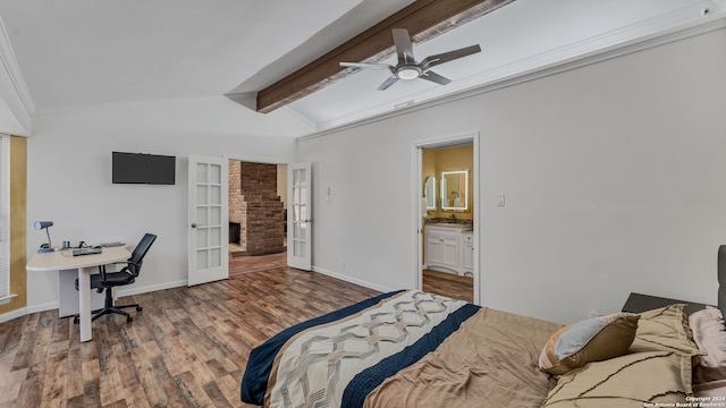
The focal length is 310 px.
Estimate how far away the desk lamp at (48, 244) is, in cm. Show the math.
Edge pixels: (43, 220), (44, 252)
Physical size ≈ 35.4 cm
Size in pixels = √((44 − 43)² + (252 − 220)²) = 32 px
Depth = focal length × physical size ÷ size in pixels = 310 × 35.4 ÷ 32 = 342.9 cm
